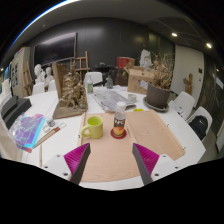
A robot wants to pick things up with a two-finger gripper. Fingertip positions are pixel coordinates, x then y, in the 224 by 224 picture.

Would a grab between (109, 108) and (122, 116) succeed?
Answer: No

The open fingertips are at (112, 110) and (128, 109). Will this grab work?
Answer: Yes

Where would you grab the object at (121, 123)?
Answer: [[113, 109], [127, 111]]

